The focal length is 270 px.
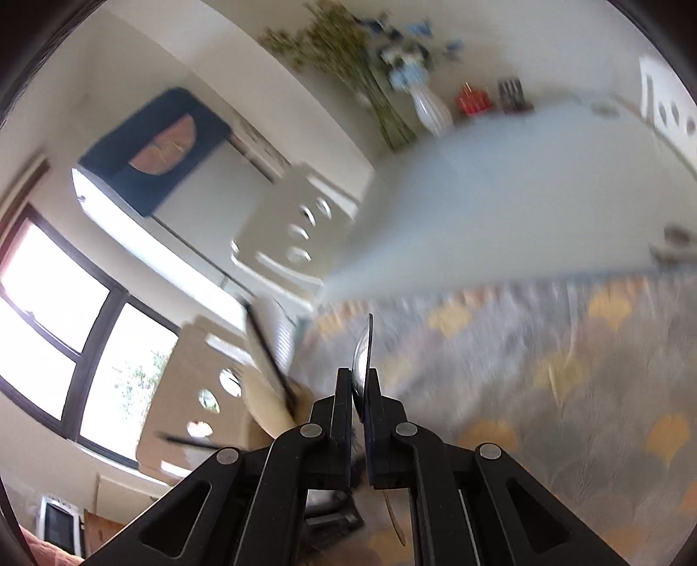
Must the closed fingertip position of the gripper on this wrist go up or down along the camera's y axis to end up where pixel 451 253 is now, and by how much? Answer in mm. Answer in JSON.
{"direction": "up", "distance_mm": 118}

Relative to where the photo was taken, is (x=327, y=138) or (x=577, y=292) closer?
(x=577, y=292)

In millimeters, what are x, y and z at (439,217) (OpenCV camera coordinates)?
(156, -158, 430)

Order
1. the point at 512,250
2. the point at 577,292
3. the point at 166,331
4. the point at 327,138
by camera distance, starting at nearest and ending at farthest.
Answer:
the point at 577,292 → the point at 512,250 → the point at 327,138 → the point at 166,331

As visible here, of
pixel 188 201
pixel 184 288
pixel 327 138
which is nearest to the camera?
pixel 327 138

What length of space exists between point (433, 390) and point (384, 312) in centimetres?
14.1

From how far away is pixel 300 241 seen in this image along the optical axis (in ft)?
2.124

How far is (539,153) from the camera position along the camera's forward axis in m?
0.355

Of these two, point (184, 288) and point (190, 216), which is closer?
point (190, 216)

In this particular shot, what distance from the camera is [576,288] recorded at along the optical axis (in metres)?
0.216

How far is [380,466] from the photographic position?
0.067 metres

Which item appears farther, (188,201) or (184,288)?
(184,288)

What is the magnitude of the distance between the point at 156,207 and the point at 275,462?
3.204ft

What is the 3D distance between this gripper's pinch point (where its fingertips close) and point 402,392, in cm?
18.7

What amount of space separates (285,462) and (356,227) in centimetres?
56.8

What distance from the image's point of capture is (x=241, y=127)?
65.0 cm

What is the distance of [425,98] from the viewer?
0.531 m

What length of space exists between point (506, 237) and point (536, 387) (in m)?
0.214

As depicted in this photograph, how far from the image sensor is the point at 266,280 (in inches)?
22.56

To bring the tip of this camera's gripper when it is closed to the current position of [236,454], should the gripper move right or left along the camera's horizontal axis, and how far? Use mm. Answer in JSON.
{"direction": "left", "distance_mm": 34}

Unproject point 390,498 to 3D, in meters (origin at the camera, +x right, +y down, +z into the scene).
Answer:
(0.043, 0.200, 0.228)

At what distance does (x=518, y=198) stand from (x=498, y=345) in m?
0.257

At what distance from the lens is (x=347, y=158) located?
707mm

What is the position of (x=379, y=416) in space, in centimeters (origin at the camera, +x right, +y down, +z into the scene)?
(1.0, 3.7, 8.7)

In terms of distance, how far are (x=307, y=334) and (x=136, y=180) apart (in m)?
0.816

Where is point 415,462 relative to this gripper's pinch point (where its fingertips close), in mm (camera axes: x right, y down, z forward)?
(17, 5, -66)

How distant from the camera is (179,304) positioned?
1.282 metres
